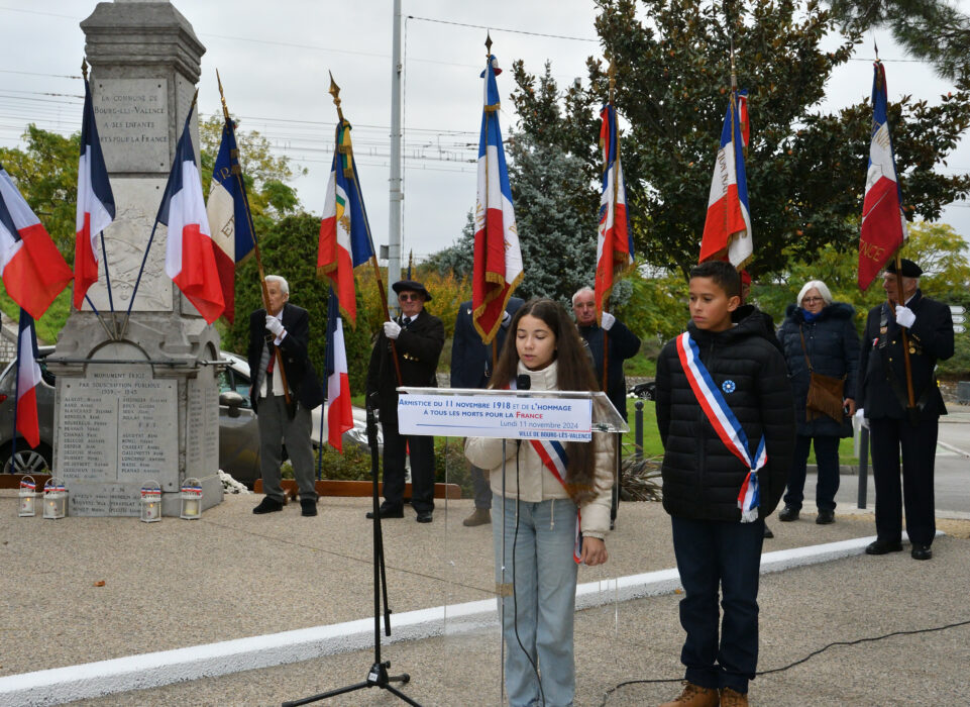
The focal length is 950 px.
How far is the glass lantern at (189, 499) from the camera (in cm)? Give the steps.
Opposite edges: (192, 477), (190, 520)
Actual size ≈ 36.1 cm
Size in the image = sqrt((192 - 190)^2 + (520 - 477)^2) = 43 px
Distance = focal length * actual size / size in the image = 950 * 36.1 / 43 = 797.6 cm
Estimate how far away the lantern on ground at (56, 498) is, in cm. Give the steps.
Opposite edges: (55, 479), (54, 519)
Actual size ≈ 34.5 cm
Size in the image = sqrt((55 - 54)^2 + (519 - 479)^2) = 40 px
Distance = focal length * actual size / size in the image = 950 * 34.5 / 40 = 819.4 cm
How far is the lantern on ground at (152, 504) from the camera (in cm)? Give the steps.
Opposite edges: (150, 480), (150, 522)
Actual size ≈ 35.0 cm
Size in the image = 522 - 480 = 42 px
Distance = focal length * actual size / size in the image = 950 * 35.0 / 42 = 791.7 cm
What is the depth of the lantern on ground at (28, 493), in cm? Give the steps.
Opposite edges: (27, 475), (26, 517)
Actual size ≈ 36.3 cm
Size in the image = sqrt((27 - 26)^2 + (517 - 475)^2) = 42 px
Distance = focal length * actual size / size in the image = 950 * 36.3 / 42 = 821.1 cm
